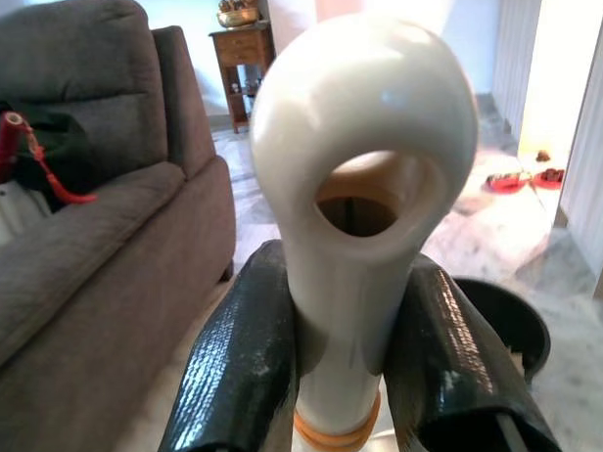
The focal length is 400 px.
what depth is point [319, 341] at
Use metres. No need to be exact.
0.07 metres
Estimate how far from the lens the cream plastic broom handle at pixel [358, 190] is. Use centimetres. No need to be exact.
6 centimetres
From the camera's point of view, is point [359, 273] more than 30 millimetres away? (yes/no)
Yes
